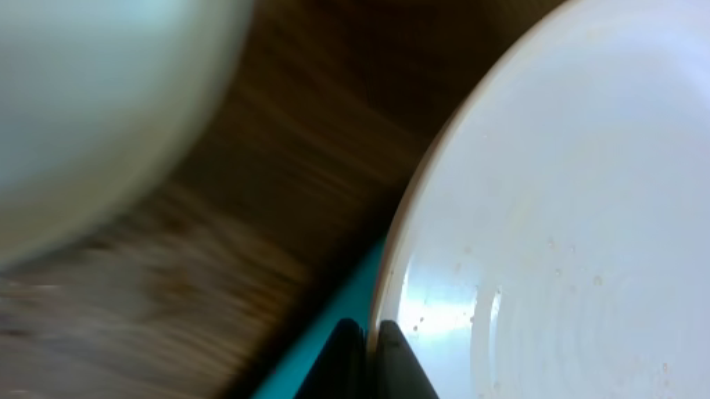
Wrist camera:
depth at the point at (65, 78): 14 centimeters.
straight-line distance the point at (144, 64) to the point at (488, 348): 13 centimeters.
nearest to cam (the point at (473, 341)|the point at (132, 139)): The point at (473, 341).
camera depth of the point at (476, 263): 10 centimeters.
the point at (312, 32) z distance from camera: 16 centimeters.
